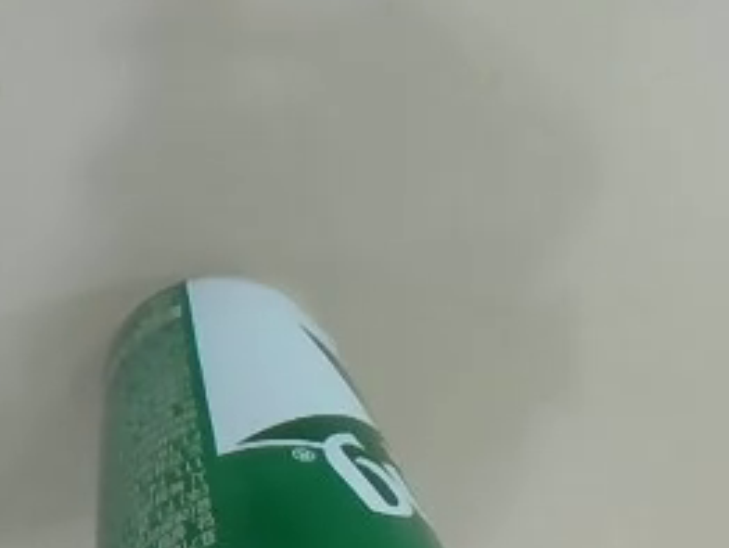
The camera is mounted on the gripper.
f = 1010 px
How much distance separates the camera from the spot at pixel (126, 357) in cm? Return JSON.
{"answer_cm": 18.9}
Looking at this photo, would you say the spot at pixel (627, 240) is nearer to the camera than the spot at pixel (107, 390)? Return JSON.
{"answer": false}
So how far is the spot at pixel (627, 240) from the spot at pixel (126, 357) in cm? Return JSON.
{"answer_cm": 11.6}
